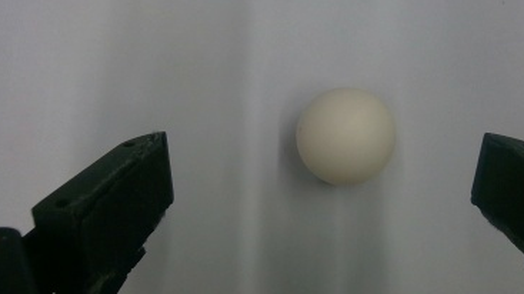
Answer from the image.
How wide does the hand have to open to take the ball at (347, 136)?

3.7 cm

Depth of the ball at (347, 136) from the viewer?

11.0 cm

